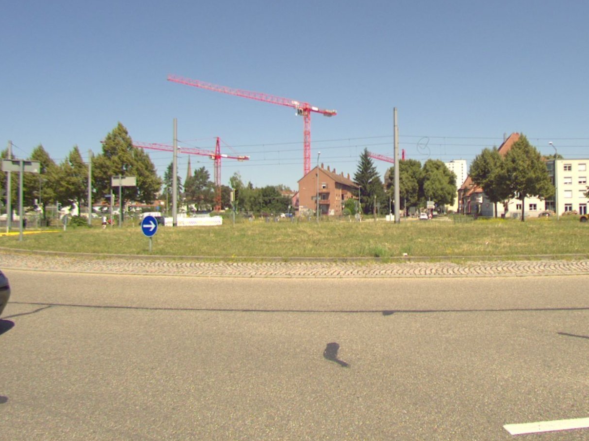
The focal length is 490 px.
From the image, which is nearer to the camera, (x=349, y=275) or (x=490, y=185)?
(x=349, y=275)

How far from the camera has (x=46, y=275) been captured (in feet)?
38.3

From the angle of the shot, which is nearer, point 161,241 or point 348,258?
point 348,258

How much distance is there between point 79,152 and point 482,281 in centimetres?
8271

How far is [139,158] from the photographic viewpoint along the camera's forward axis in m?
75.6

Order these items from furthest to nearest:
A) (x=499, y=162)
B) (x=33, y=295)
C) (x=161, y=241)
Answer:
(x=499, y=162)
(x=161, y=241)
(x=33, y=295)

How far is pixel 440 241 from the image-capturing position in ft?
51.6

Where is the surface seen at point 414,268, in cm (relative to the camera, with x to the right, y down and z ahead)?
(264, 103, 1054)

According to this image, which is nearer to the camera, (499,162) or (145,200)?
(499,162)

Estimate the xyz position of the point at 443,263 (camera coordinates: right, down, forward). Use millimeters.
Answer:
(3430, 980, 10968)

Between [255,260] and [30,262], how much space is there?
6465 millimetres

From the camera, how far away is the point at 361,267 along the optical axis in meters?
10.9

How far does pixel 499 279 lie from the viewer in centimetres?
898

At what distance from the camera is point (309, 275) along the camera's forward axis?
10.0m

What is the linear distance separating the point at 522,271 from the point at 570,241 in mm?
7032

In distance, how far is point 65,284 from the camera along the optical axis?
33.4 feet

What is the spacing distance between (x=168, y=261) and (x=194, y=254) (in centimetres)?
69

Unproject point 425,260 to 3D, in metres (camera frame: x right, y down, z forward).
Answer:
(3.11, 0.94, 11.36)

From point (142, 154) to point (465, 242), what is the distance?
222 feet

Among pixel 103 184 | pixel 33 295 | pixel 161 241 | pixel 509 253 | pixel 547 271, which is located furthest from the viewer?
pixel 103 184

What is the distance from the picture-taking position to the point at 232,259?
1232 centimetres

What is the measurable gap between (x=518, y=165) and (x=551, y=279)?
60.2 meters

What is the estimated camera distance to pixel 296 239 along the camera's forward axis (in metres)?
18.0
